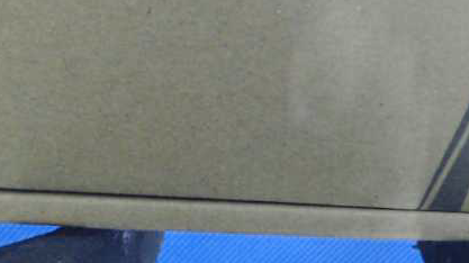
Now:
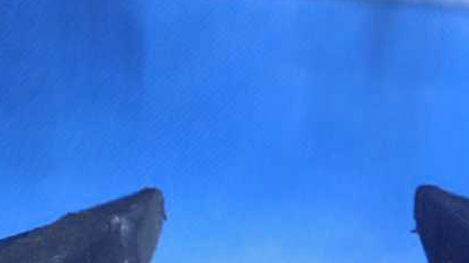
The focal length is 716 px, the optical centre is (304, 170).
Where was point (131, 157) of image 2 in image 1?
out of view
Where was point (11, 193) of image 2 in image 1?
out of view
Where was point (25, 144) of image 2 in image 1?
out of view
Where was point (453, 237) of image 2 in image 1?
on the gripper
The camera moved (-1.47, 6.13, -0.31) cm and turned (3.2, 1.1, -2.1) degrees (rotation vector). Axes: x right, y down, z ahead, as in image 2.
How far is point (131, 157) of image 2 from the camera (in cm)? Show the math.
Same point in image 1: out of view, so can't triangulate
Depth ≈ 20.6 cm
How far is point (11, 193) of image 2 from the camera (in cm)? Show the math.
Same point in image 1: out of view, so can't triangulate
Depth ≈ 20.7 cm
